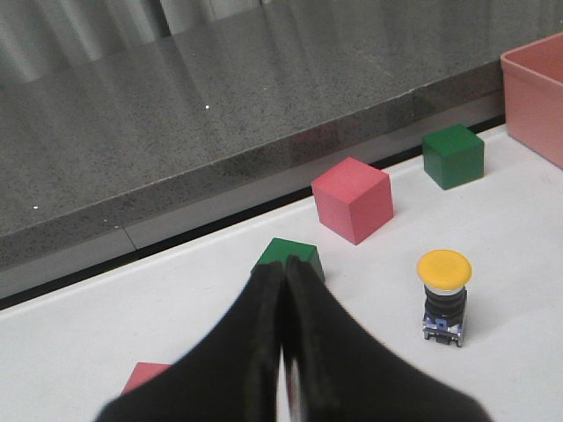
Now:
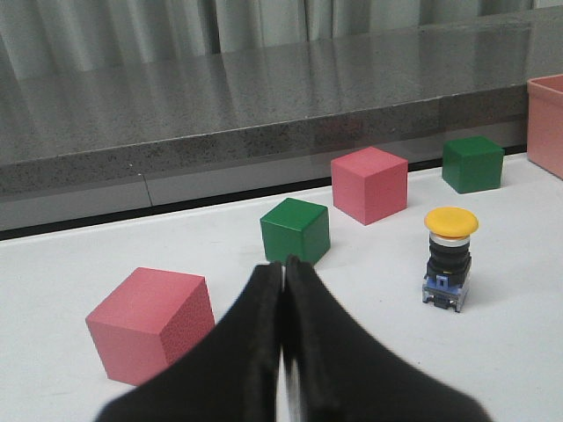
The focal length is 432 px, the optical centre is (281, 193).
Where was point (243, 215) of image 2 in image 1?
[231, 248]
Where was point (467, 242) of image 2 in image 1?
[462, 289]
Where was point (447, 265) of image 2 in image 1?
[444, 309]
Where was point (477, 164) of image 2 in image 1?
[458, 161]
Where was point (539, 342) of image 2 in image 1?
[541, 372]
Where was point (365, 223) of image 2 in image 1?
[355, 243]
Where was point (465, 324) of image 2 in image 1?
[468, 358]
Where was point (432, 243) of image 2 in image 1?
[428, 291]
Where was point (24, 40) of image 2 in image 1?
out of view
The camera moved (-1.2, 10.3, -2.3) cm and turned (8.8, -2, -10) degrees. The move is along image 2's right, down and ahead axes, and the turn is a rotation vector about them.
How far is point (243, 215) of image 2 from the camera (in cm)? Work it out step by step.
Match in image 1: (231, 248)
Lens distortion: small
Corrected for the turn = (231, 248) rotated by (-8.8, 2, 10) degrees = (230, 308)
Disparity in y = 308 - 215 = 93 px
Pixels from centre = 308 - 193 = 115 px
Depth = (focal length * move down - pixels from centre * move ahead) / disparity = (432 * 10.3 - 115 * (-2.3)) / 93 = (4449.6 - (-264.5)) / 93 = 4714.1 / 93 = 50.7 cm
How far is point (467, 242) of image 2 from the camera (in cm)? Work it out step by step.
Match in image 1: (462, 289)
Lens distortion: small
Corrected for the turn = (462, 289) rotated by (-8.8, 2, 10) degrees = (463, 398)
Disparity in y = 398 - 242 = 156 px
Pixels from centre = 398 - 193 = 205 px
Depth = (focal length * move down - pixels from centre * move ahead) / disparity = (432 * 10.3 - 205 * (-2.3)) / 156 = (4449.6 - (-471.5)) / 156 = 4921.1 / 156 = 31.5 cm
